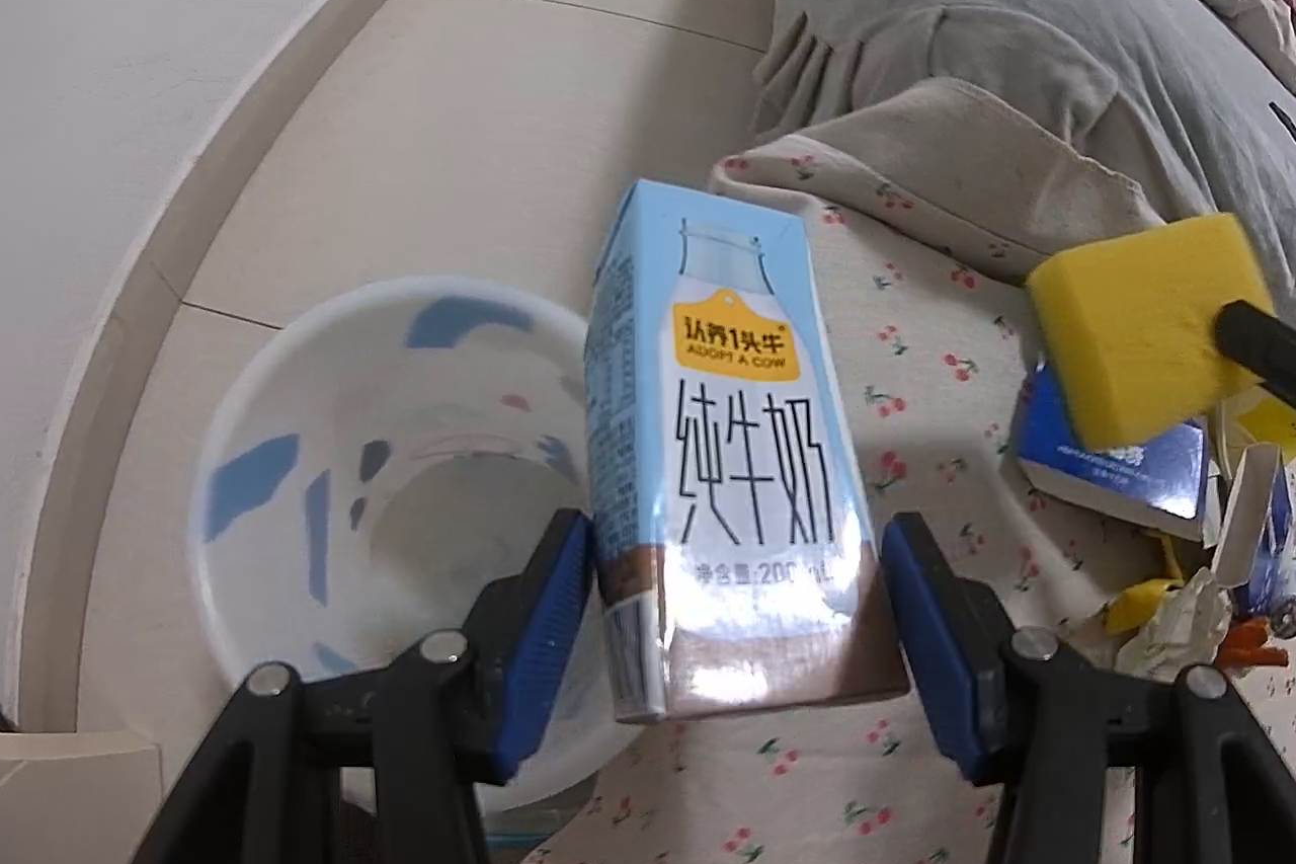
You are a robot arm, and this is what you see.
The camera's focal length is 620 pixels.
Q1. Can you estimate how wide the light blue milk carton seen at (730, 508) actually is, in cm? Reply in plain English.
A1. The real-world width of the light blue milk carton seen at (730, 508) is close to 5.1 cm.

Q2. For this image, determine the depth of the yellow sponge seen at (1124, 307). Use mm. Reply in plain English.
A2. The yellow sponge seen at (1124, 307) sits 159 mm from the camera.

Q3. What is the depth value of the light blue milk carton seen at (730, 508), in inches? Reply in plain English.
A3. In this image, the depth of the light blue milk carton seen at (730, 508) is roughly 4.1 in.

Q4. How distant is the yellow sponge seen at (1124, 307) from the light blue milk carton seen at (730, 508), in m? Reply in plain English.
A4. In the real scene, the light blue milk carton seen at (730, 508) and the yellow sponge seen at (1124, 307) are separated by 0.135 m, point to point.

